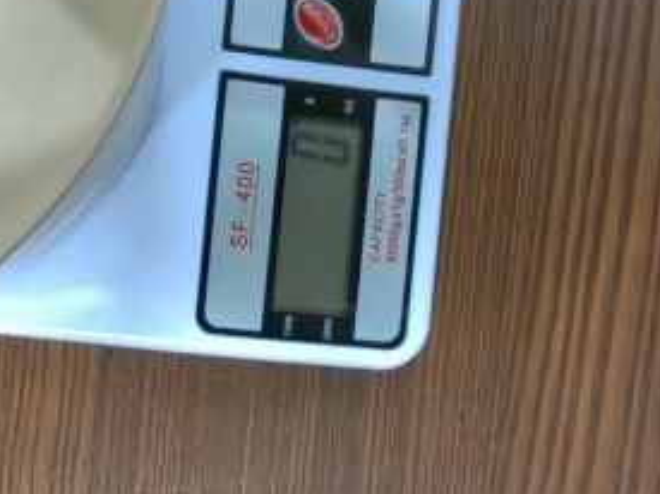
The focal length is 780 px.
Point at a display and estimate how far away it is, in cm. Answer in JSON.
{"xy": [315, 245], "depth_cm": 20.4}
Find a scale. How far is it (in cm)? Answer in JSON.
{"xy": [255, 245], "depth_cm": 20.3}
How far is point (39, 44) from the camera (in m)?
0.183
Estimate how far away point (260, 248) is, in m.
0.203
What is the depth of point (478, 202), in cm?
22.3
